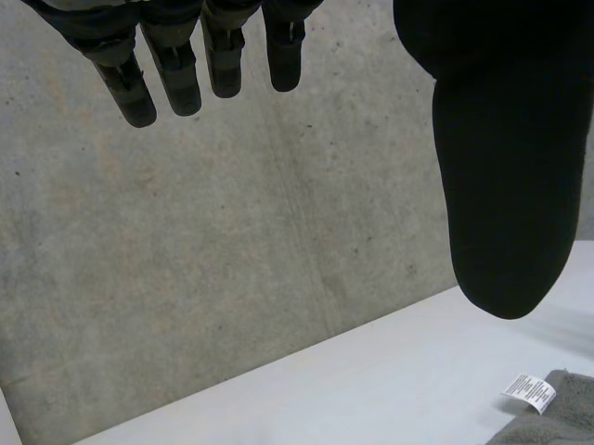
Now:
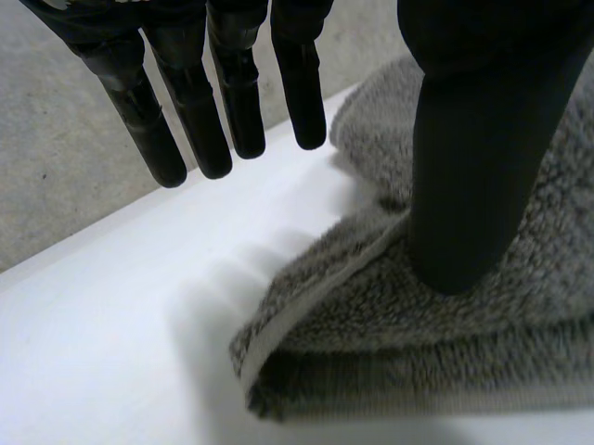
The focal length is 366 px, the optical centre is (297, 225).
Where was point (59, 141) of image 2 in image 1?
[238, 301]
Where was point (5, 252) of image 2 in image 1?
[175, 386]
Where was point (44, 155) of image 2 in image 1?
[224, 310]
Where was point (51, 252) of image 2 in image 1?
[210, 397]
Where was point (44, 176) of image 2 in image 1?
[219, 327]
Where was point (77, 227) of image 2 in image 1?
[232, 374]
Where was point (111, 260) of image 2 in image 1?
[267, 430]
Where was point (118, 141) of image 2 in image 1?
[280, 305]
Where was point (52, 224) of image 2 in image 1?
[214, 368]
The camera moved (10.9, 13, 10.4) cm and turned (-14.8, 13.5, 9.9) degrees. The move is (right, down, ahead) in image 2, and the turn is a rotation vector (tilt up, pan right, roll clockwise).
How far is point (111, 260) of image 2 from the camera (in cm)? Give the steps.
Match in image 1: (267, 430)
Lens distortion: small
Without the rotation = (267, 430) rotated by (14.8, -13.5, -9.9) degrees = (211, 333)
Shift in x = 211 - 111 = 100 px
Pixels from centre = 211 - 297 = -86 px
Depth = (focal length * move right - pixels from centre * move ahead) / shift = (366 * 10.9 - (-86) * 10.4) / 100 = (3989.4 - (-894.4)) / 100 = 4883.8 / 100 = 48.8 cm
